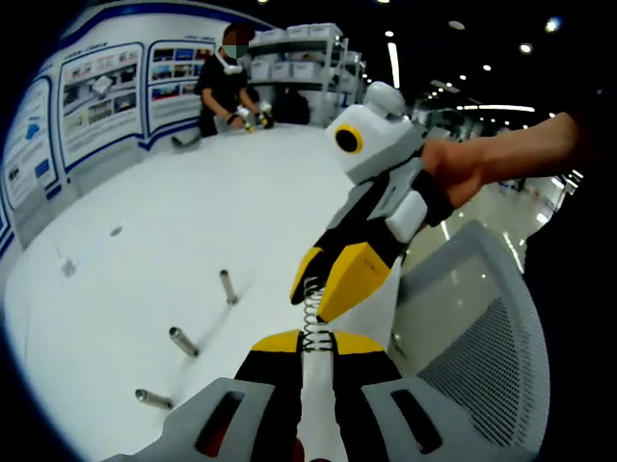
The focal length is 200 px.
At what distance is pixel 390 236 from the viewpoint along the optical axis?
0.406 feet

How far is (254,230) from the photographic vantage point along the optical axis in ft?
1.266

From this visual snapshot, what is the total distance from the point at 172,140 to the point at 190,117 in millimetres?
1588

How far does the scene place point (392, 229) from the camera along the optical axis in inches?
4.79

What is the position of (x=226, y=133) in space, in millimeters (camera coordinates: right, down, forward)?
(-603, -722, 1218)

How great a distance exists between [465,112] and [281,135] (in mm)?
5964

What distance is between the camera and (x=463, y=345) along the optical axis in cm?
17.0

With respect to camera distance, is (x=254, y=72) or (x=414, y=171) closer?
(x=414, y=171)

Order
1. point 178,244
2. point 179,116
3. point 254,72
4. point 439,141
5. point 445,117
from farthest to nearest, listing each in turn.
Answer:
1. point 445,117
2. point 254,72
3. point 179,116
4. point 178,244
5. point 439,141

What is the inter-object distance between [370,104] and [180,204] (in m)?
0.481

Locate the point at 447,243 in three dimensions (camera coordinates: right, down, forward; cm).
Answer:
(20.3, 1.2, 25.8)

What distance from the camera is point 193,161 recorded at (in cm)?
70.9

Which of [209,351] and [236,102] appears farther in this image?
[236,102]

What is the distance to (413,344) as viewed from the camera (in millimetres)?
238

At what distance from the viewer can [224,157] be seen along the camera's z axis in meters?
0.748

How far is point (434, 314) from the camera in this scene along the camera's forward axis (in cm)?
23.9

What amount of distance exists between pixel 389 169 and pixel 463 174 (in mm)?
84
